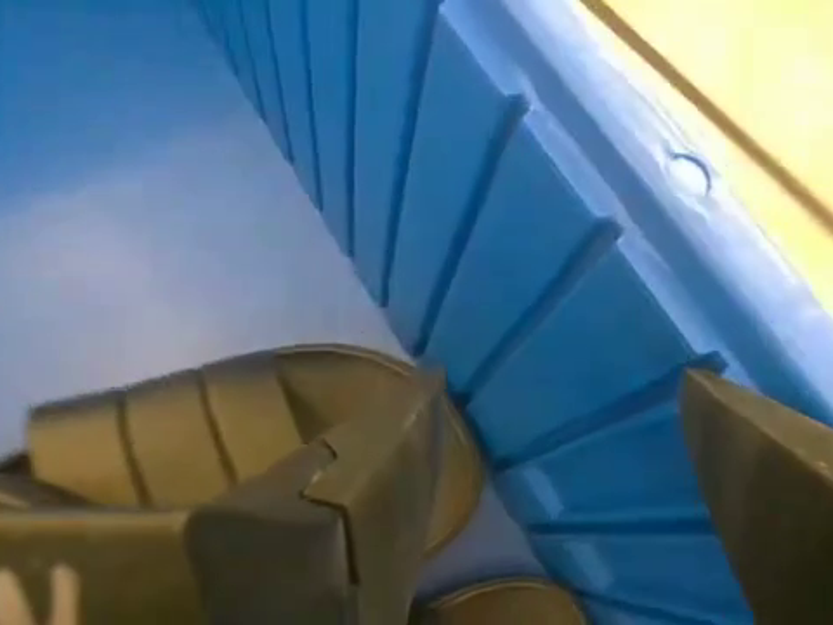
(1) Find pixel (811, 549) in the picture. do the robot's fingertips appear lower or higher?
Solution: The robot's fingertips are higher in the picture.
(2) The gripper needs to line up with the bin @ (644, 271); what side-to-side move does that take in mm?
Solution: Probably 19 millimetres to the right.
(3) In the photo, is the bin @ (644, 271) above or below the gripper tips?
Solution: In the photo, the bin @ (644, 271) is above the gripper tips.
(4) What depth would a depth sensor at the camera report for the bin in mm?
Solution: Approximately 114 millimetres.
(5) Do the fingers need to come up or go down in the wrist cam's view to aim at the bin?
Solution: Move the hand up.
